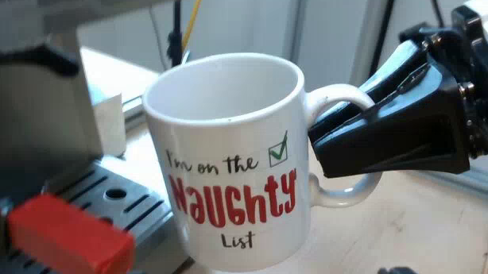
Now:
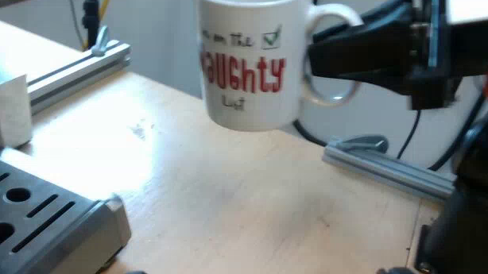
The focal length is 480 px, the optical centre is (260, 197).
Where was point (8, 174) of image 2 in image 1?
[106, 177]
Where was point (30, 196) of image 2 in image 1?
[126, 195]
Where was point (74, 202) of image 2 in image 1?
[162, 201]
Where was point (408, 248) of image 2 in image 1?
[486, 254]
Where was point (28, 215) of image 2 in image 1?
[124, 211]
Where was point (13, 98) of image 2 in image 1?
[110, 116]
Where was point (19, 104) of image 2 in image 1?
[115, 121]
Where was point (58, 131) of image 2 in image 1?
[147, 145]
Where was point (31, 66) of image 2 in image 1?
[123, 88]
